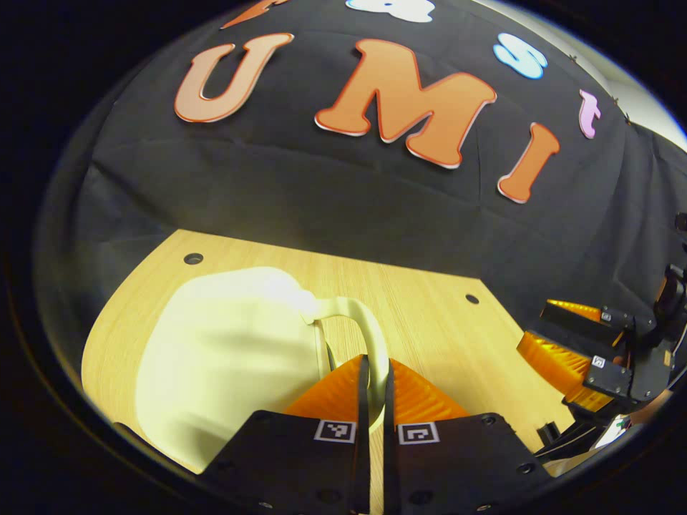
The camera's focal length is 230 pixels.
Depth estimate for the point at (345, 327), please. 48.9 cm
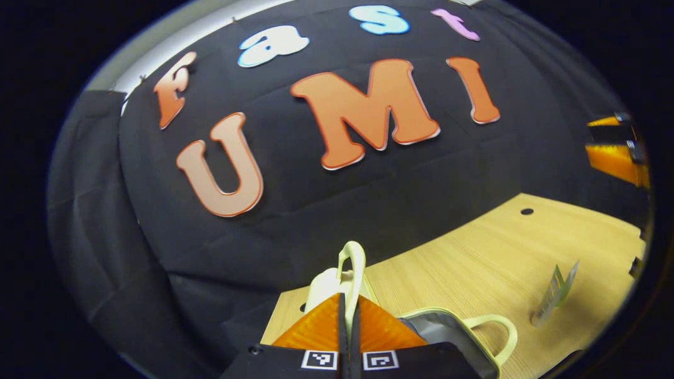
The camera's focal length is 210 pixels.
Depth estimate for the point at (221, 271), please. 64.1 cm
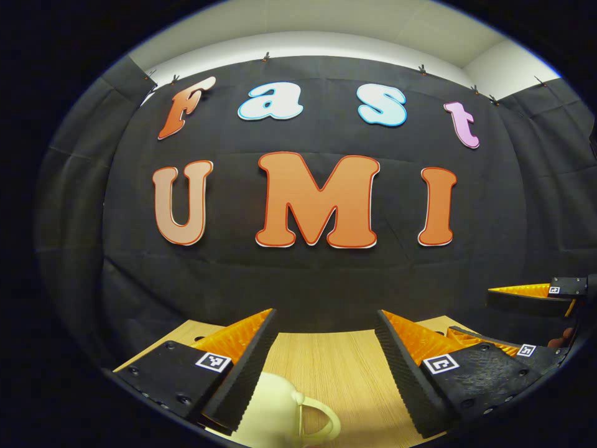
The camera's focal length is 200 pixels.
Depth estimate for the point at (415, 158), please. 55.9 cm
